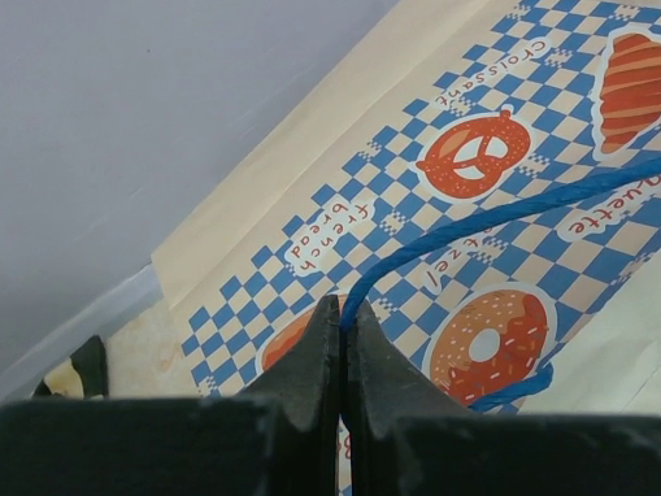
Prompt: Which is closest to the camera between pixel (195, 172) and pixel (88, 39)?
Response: pixel (88, 39)

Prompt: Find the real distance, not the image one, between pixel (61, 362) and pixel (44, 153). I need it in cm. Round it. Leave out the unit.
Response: 25

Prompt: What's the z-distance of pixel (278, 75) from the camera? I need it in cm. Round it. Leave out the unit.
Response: 44

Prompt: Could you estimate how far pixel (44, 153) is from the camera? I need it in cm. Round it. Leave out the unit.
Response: 40

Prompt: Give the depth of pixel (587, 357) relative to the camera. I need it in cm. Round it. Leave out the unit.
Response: 35

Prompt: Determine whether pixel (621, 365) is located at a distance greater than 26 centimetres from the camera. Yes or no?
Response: Yes.

